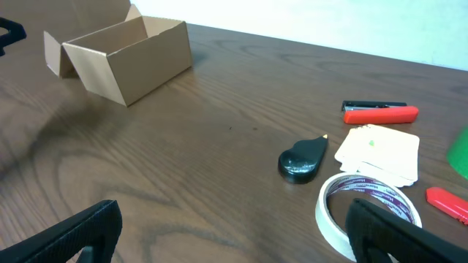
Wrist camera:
From the fingertips, the distance to the red-and-black stapler at column 380, row 112 comes to 33.6 centimetres.
The TCP reaches the white tape roll at column 331, row 226 after a tool-frame translation of 9.1 centimetres to the right, 9.9 centimetres down and 8.9 centimetres forward.
The arm's lateral step to align the jaws with the beige notepad at column 380, row 149 is 18.5 centimetres to the right.
Only counting the approach direction, the beige notepad at column 380, row 149 is forward of the fingertip plane by 18.8 centimetres.
